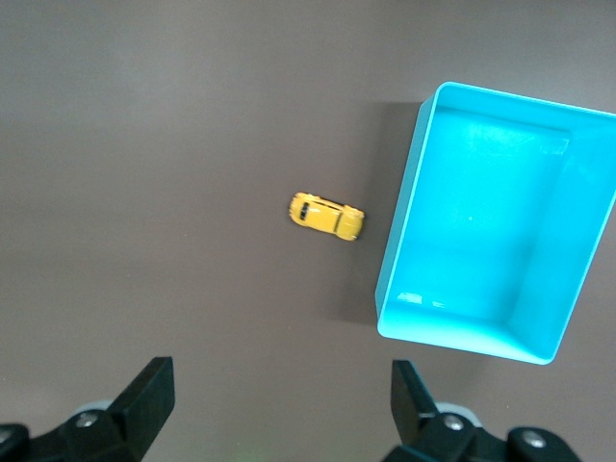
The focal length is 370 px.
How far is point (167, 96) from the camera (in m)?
0.52
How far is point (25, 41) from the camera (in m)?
0.51
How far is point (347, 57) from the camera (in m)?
0.51
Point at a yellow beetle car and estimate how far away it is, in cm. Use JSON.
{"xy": [315, 212], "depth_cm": 52.7}
